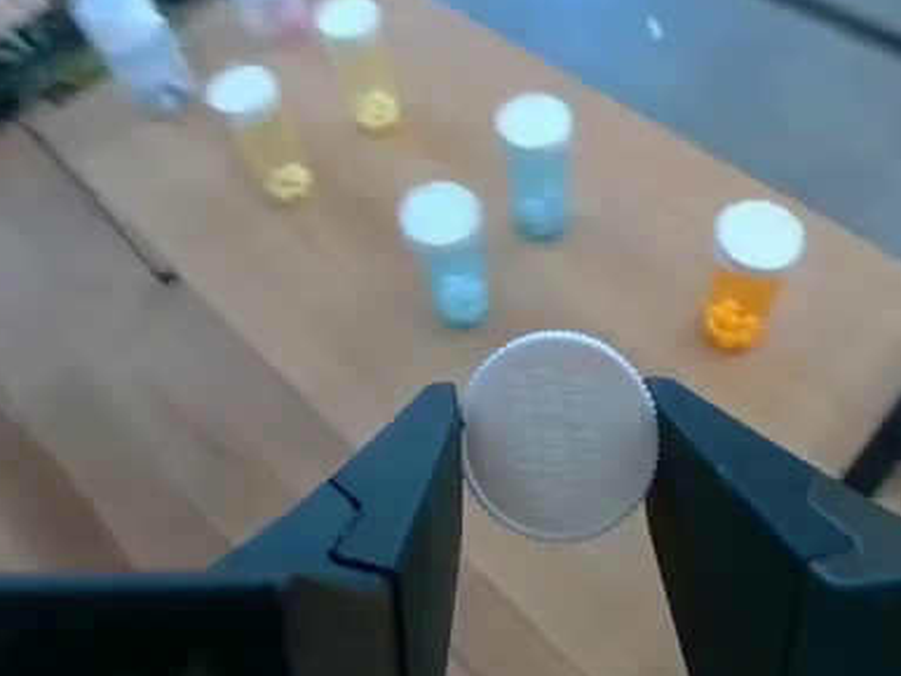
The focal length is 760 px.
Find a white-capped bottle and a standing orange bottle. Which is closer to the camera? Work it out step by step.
White-capped bottle: at (557, 435), depth ≈ 9.8 cm
Standing orange bottle: at (749, 278), depth ≈ 24.1 cm
Comparison: 9.8 < 24.1
Closer to the camera: white-capped bottle
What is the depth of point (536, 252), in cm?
32.3
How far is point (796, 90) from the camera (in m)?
1.62
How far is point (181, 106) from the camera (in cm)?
38.7
